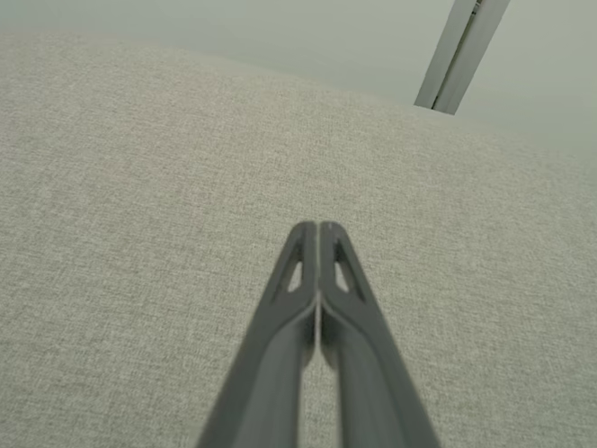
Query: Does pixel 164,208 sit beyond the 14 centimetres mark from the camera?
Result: Yes
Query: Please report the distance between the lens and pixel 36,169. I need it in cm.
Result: 24.6 centimetres
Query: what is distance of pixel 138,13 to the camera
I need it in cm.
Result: 70.2 centimetres
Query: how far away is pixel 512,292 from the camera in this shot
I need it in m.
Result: 0.244 metres
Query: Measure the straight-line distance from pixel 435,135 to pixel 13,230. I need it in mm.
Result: 323 millimetres
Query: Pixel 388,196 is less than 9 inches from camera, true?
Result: No
